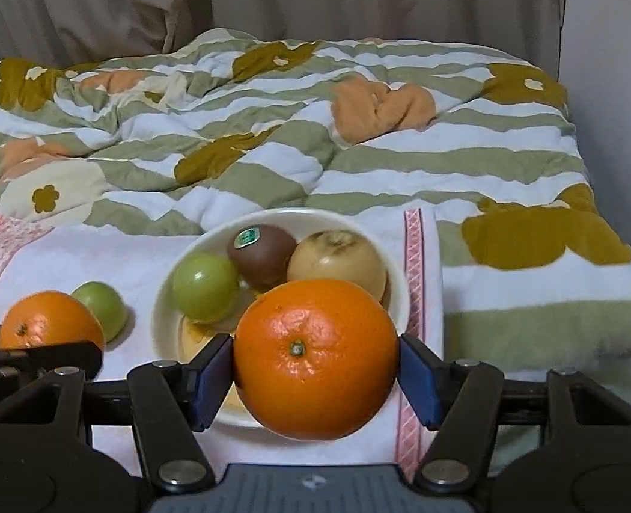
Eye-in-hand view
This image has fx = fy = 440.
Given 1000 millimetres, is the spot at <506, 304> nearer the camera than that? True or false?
true

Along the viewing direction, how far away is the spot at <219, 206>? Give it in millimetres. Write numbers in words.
six hundred ninety-five millimetres

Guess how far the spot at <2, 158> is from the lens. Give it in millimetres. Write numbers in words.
nine hundred thirty-four millimetres

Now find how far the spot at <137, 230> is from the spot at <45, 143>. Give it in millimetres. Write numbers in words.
four hundred sixty-nine millimetres

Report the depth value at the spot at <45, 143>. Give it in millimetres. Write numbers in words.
nine hundred forty-eight millimetres

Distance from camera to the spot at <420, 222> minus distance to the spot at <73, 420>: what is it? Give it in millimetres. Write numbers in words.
three hundred fifty-five millimetres

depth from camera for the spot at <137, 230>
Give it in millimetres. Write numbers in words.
seven hundred forty-nine millimetres

